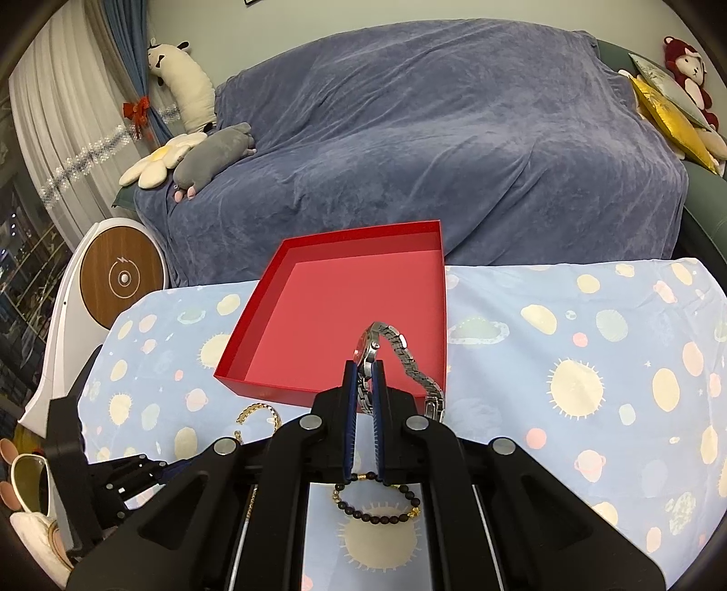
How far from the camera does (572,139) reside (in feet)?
1.888

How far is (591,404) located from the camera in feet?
0.617

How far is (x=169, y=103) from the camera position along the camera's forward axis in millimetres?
1230

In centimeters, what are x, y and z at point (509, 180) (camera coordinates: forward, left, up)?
(63.4, -39.1, 30.7)

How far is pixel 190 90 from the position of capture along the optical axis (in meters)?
1.144

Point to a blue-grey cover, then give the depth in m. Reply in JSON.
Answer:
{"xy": [432, 150], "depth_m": 0.684}

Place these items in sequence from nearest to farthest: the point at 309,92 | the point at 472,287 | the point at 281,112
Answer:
the point at 472,287 < the point at 309,92 < the point at 281,112

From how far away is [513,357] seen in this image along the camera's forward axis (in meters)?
0.250

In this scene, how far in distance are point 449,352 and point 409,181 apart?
57.4 centimetres

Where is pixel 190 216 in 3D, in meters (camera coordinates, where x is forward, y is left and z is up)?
(0.952, 0.707, 0.319)

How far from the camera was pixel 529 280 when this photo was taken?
314 mm

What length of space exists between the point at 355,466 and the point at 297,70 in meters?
1.523

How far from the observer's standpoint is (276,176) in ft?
2.754

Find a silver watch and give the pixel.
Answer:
(400, 350)

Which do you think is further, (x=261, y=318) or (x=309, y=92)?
(x=309, y=92)

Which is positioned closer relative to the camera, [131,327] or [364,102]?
[131,327]

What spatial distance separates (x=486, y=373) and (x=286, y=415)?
0.690 feet

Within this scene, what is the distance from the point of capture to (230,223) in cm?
92.1

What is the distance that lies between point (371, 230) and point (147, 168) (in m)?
1.276
